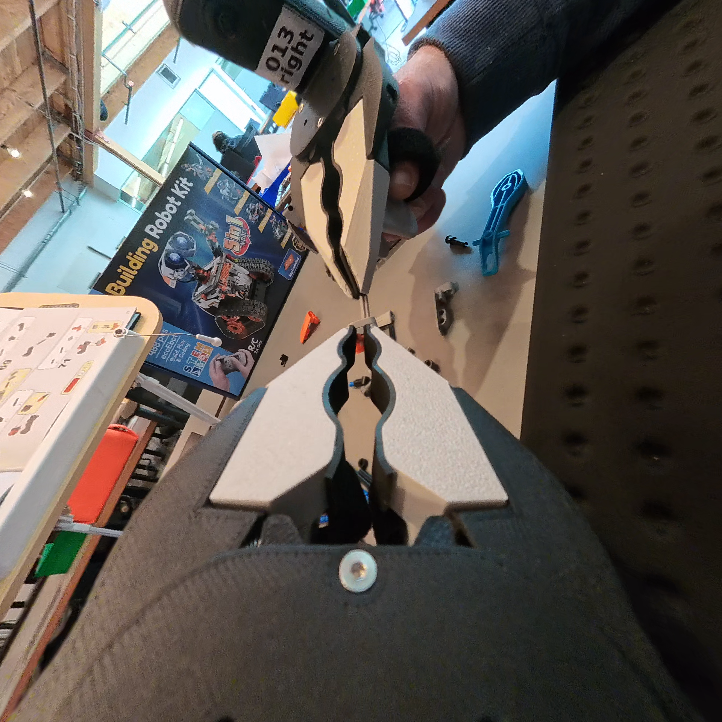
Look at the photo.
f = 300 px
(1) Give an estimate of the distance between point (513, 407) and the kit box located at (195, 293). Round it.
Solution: 18 inches.
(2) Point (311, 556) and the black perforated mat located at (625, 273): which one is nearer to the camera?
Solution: Point (311, 556).
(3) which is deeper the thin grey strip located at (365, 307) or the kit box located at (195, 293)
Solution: The kit box.
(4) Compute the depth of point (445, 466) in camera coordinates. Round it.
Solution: 3 inches.
